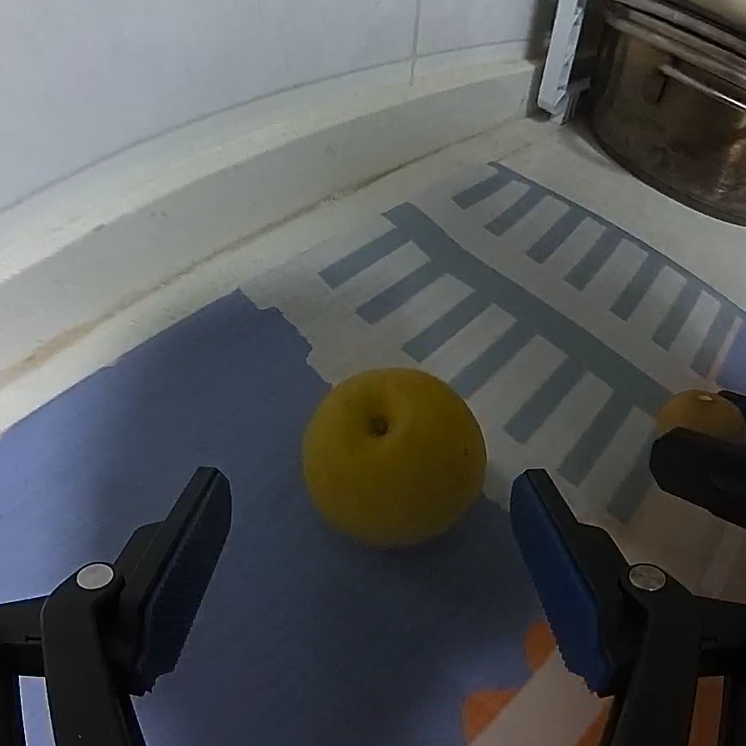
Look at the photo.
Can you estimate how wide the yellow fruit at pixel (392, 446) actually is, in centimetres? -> 4.6 centimetres
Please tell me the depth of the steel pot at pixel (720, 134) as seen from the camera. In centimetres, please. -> 24.6 centimetres
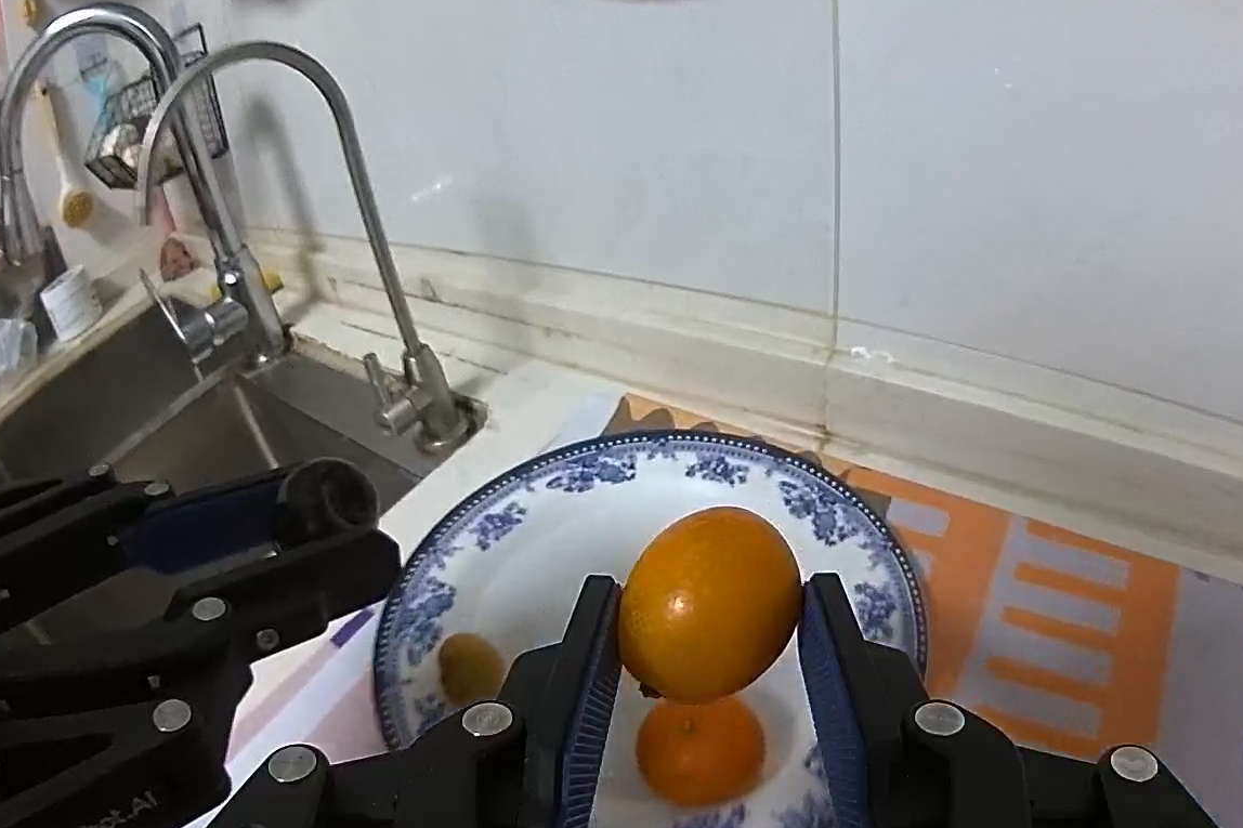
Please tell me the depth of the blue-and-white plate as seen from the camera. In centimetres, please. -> 28.1 centimetres
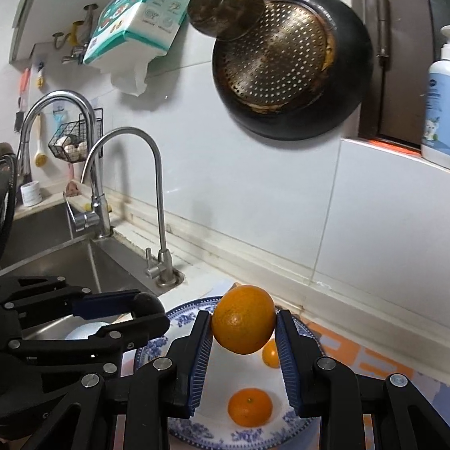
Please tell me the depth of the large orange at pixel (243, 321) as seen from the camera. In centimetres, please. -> 10.5 centimetres
